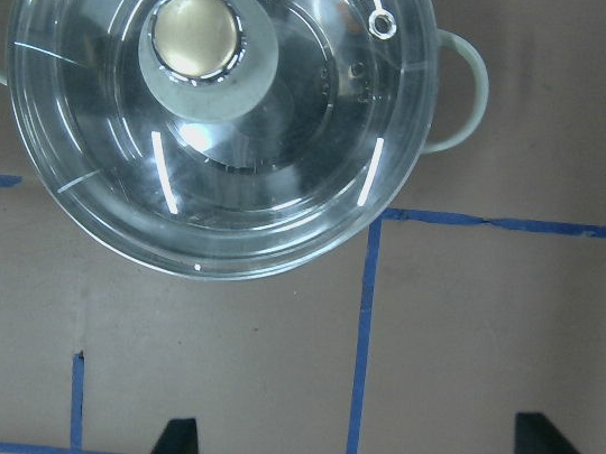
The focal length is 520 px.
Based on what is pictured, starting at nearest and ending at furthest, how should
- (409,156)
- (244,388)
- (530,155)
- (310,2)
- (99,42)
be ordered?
(409,156), (99,42), (310,2), (530,155), (244,388)

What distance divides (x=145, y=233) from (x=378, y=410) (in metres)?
0.26

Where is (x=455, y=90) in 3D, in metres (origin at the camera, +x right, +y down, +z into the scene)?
(0.123, -0.111, 0.422)

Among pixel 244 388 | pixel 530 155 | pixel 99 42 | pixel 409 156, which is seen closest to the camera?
pixel 409 156

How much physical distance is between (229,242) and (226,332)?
161 mm

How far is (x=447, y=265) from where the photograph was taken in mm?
437

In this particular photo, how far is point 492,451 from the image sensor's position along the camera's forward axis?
45.0 cm

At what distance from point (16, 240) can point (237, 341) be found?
0.21 meters

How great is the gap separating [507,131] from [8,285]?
442 millimetres

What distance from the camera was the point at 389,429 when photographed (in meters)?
0.45

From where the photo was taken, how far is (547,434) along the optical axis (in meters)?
0.13

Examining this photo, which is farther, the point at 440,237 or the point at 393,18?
the point at 440,237

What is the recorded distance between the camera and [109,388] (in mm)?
459

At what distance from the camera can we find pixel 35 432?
466 millimetres

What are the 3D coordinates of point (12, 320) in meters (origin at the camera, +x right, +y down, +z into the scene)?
(-0.253, 0.081, 0.457)

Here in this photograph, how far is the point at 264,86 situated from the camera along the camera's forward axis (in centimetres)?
26.3

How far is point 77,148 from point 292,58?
0.17 metres

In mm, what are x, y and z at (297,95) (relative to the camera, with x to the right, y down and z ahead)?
(-4, -99, 396)

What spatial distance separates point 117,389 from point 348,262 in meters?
0.23

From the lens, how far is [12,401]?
0.46 m

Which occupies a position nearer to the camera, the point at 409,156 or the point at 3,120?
the point at 409,156

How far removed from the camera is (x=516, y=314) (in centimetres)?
43.9

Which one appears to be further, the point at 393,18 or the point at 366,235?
the point at 366,235
